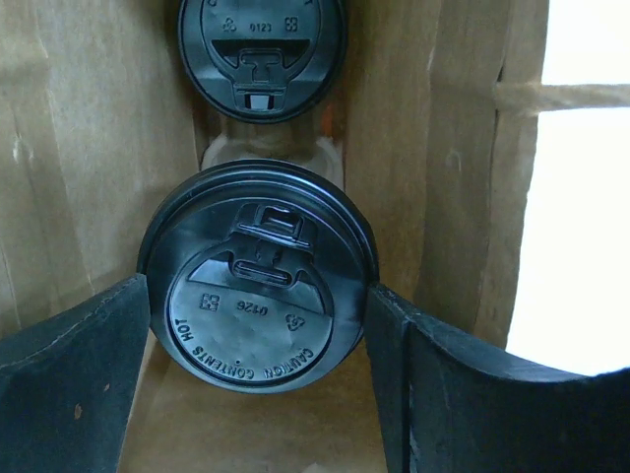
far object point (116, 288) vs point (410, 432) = point (116, 288)
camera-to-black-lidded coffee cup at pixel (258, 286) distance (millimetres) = 138
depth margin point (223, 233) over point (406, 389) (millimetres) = 35
